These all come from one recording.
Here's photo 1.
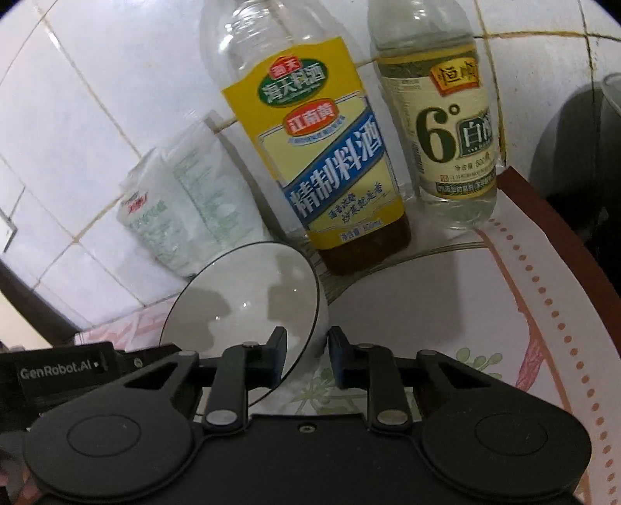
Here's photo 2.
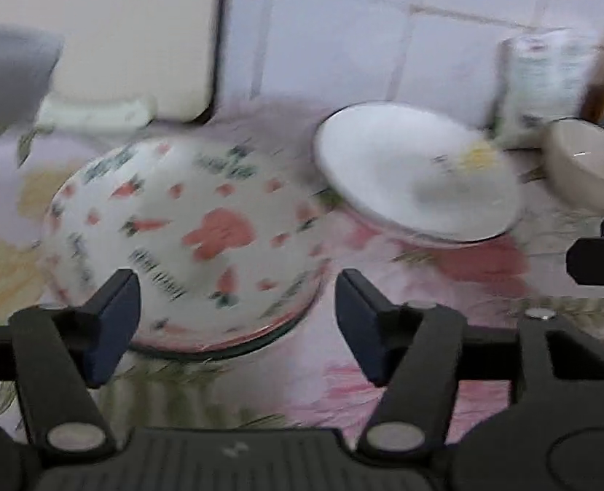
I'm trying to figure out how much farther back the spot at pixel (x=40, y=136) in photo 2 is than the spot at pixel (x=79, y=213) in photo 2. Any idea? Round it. 9 centimeters
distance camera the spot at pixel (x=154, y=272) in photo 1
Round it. 31 centimeters
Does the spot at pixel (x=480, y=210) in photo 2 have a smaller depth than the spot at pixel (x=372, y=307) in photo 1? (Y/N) N
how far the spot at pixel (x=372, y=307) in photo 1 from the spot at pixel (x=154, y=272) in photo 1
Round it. 25 centimeters
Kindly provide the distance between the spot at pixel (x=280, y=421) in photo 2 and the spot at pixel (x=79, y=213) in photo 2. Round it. 21 centimeters
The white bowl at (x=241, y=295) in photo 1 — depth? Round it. 20 centimeters
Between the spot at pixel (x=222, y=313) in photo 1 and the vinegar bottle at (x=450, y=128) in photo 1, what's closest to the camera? the vinegar bottle at (x=450, y=128) in photo 1
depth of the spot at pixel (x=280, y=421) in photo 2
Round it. 33 centimeters
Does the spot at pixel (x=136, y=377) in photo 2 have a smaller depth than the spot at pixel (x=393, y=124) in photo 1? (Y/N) N
